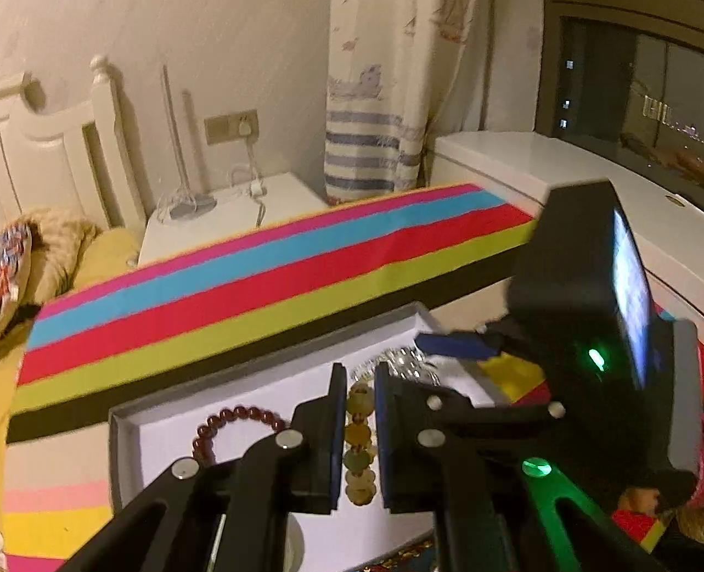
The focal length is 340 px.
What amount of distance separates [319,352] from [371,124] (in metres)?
0.72

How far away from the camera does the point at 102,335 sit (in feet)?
1.08

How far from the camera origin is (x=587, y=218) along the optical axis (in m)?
0.09

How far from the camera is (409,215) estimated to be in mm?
513

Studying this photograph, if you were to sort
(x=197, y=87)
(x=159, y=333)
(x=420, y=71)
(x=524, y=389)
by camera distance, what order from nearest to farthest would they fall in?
(x=524, y=389)
(x=159, y=333)
(x=420, y=71)
(x=197, y=87)

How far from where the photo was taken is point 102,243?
80.9 centimetres

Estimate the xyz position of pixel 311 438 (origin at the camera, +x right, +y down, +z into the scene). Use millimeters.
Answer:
(-11, 40, 82)

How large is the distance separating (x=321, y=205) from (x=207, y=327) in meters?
0.63

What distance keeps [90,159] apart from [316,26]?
0.84 m

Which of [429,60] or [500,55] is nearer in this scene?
[429,60]

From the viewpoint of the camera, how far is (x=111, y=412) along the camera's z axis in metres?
0.21

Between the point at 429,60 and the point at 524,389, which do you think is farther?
the point at 429,60

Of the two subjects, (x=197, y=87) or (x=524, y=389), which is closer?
(x=524, y=389)

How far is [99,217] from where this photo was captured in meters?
0.87

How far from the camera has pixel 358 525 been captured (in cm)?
18.0

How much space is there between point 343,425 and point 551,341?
6.2 cm

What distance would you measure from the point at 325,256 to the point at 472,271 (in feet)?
0.60

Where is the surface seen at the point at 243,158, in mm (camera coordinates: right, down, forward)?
(-368, -430, 1046)

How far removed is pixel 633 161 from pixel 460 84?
0.68 metres

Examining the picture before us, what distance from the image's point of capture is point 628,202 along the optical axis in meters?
0.42

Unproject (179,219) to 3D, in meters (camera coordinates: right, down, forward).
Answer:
(-0.510, -0.195, 0.894)

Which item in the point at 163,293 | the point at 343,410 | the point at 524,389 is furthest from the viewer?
the point at 163,293

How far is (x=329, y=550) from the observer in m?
0.17
